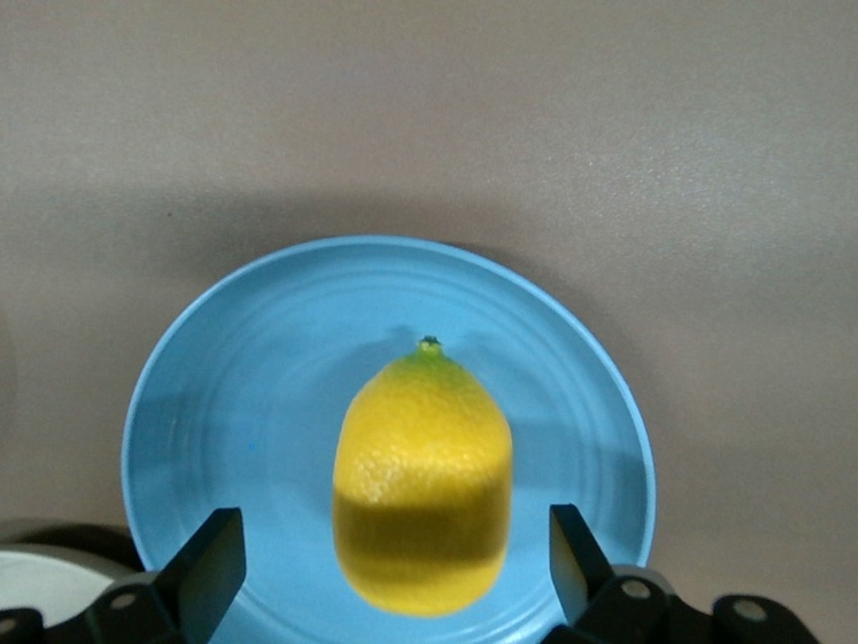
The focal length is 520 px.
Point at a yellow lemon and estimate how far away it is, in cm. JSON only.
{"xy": [422, 470], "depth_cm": 14.9}
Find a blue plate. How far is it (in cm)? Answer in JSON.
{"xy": [228, 404], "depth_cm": 20.1}
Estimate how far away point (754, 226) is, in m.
0.182
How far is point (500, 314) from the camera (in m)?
0.183
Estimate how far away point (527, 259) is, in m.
0.191
